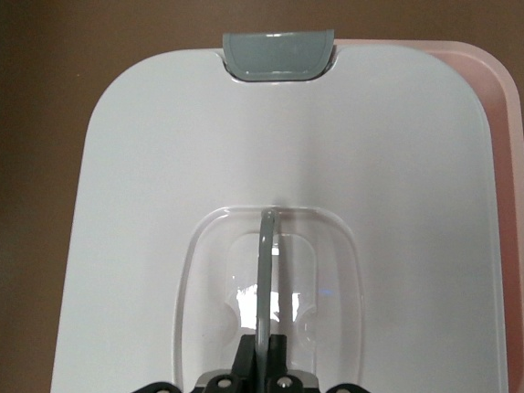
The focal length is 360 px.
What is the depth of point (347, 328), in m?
0.179
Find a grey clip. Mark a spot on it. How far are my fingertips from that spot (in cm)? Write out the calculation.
Where the fingertips would meet: pixel (262, 357), depth ≈ 16.4 cm
Grey clip: pixel (288, 55), depth ≈ 19.3 cm
Forward = object depth − fingertip depth = 19.3 − 16.4 = 2.9 cm
Right of the fingertips ≈ 1.3 cm
Down from the fingertips ≈ -15.4 cm
Distance = √(forward² + right² + down²) = √(2.9² + 1.3² + (-15.4)²) = 15.7 cm
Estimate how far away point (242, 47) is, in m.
0.193
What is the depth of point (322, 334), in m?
0.180
